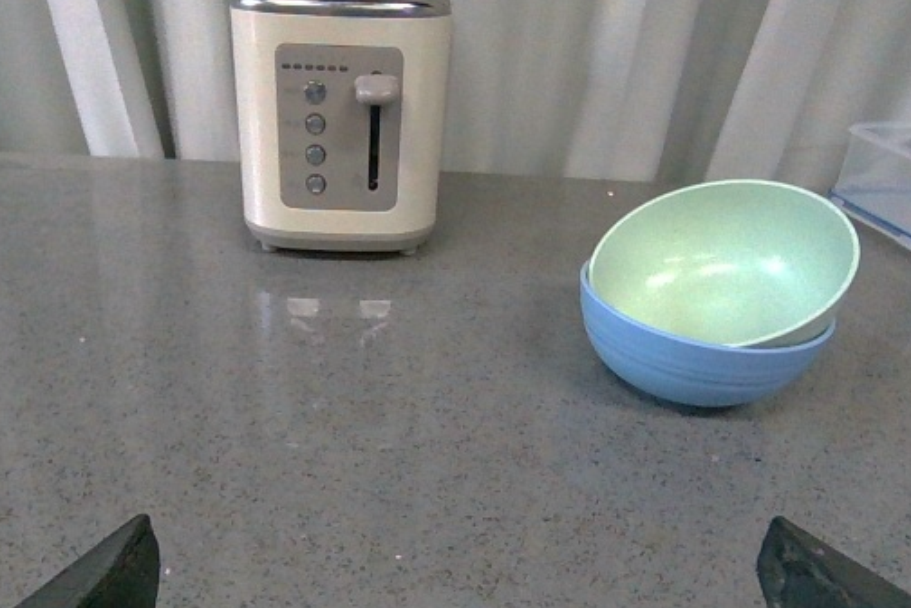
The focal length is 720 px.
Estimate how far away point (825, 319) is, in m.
0.36
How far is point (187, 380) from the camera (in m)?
0.42
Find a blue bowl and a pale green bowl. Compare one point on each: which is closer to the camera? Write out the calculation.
Blue bowl: at (693, 371), depth ≈ 37.5 cm
Pale green bowl: at (732, 263), depth ≈ 44.0 cm
Compare the depths: 37.5 < 44.0
Closer: blue bowl
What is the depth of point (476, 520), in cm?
33.0
